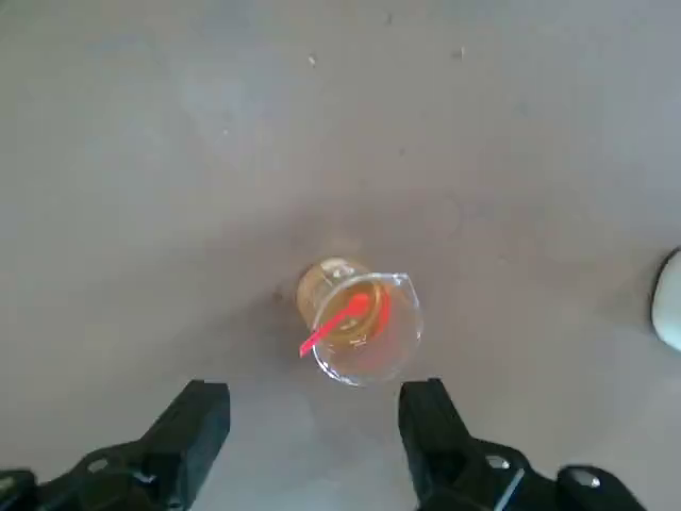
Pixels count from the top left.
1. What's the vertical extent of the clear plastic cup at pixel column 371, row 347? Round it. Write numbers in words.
Nine centimetres.
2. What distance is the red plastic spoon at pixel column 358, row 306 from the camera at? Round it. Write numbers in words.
Thirty-five centimetres.
